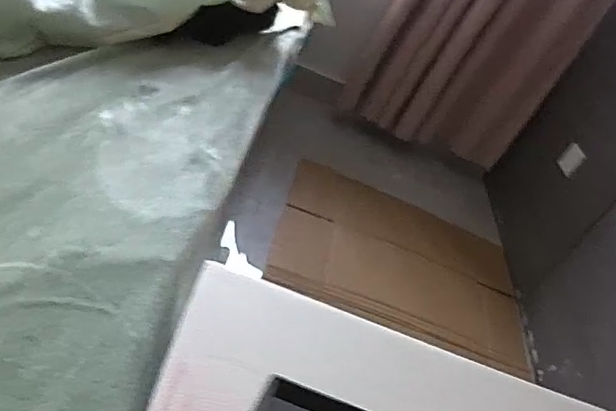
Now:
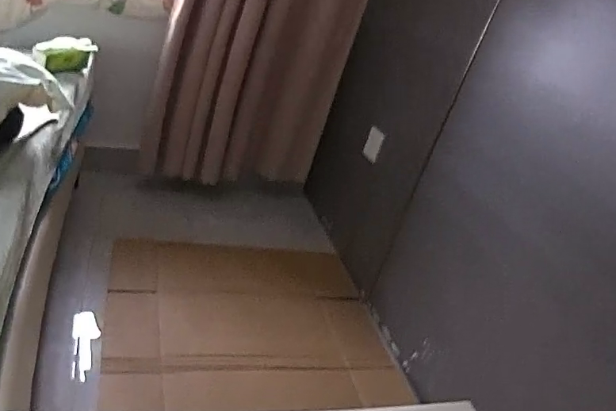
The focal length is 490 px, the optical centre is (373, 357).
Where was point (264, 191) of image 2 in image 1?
[446, 165]
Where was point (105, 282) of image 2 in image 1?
[286, 195]
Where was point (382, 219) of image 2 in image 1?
[559, 232]
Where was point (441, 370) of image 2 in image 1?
[572, 390]
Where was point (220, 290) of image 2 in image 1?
[391, 242]
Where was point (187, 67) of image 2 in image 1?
[415, 24]
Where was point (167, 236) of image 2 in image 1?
[351, 175]
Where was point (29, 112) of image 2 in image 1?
[285, 11]
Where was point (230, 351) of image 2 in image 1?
[388, 302]
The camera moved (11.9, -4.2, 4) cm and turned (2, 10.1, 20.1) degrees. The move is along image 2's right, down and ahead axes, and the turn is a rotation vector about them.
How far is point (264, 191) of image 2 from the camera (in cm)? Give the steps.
In image 1: (446, 165)
Lens distortion: too large to triangulate
Estimated depth: about 165.2 cm
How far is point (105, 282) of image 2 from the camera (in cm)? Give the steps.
In image 1: (286, 195)
Lens distortion: too large to triangulate
Estimated depth: about 104.0 cm
